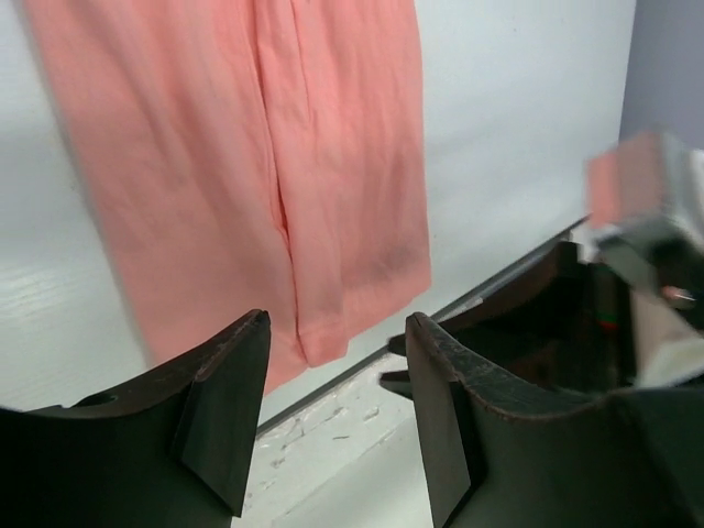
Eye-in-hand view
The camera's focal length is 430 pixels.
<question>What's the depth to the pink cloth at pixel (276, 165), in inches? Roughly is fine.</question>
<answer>The pink cloth at pixel (276, 165) sits about 10 inches away.</answer>
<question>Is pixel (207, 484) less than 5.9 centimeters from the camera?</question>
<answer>no</answer>
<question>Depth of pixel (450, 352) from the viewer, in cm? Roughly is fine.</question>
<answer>It's roughly 10 centimeters from the lens.</answer>
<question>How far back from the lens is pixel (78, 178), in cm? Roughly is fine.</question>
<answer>Looks like 20 centimeters.</answer>
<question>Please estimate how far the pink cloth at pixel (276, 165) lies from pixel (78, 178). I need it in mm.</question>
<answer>Somewhere around 104 millimeters.</answer>
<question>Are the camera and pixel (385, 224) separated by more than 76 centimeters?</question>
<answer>no</answer>
